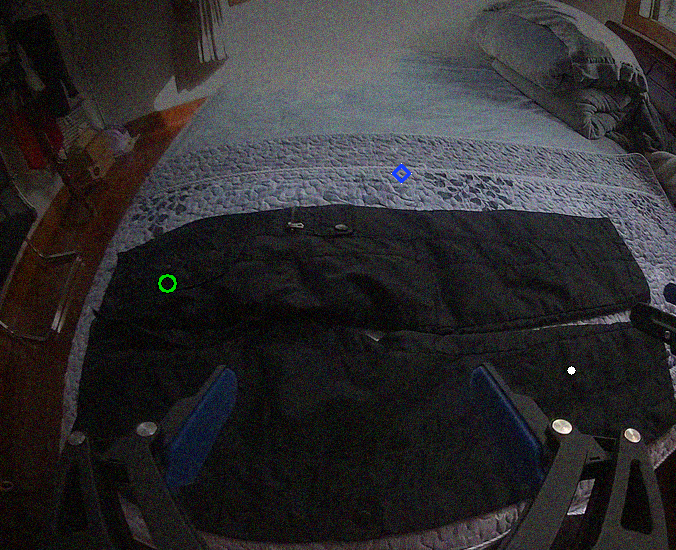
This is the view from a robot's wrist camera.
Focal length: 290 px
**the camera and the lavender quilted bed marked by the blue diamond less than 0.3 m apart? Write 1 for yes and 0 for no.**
0

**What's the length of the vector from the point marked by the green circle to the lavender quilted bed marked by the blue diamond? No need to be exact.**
Approx. 0.43 m

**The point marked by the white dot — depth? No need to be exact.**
Approx. 0.26 m

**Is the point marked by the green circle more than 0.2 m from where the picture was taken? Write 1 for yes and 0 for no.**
1

